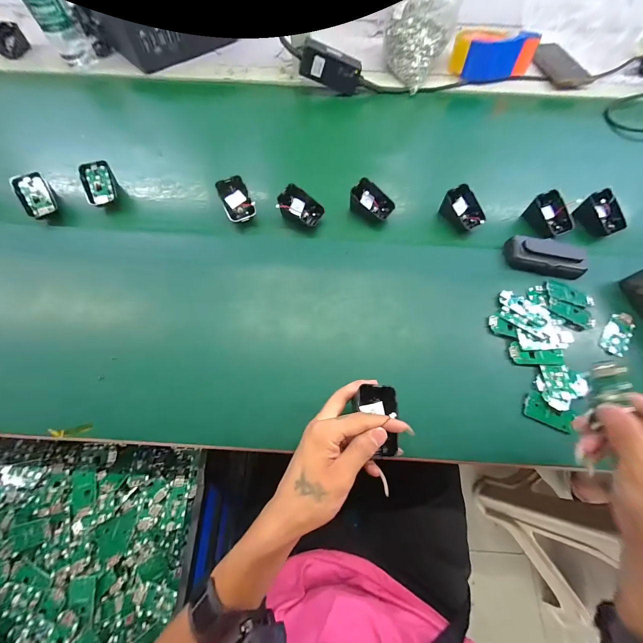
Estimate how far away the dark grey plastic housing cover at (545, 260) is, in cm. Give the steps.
Edges: (502, 249), (587, 264)
Physical size ≈ 12.2 cm
Size in pixels = √((587 - 502)² + (264 - 249)²) = 86 px
Focal length ≈ 280 px
Distance from the camera = focal length · physical size / size in pixels = 280 · 12.2 / 86 = 39.7 cm
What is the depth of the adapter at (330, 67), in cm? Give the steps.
Edges: (300, 54), (359, 82)
Physical size ≈ 12.5 cm
Size in pixels = √((359 - 300)² + (82 - 54)²) = 65 px
Distance from the camera = focal length · physical size / size in pixels = 280 · 12.5 / 65 = 53.8 cm
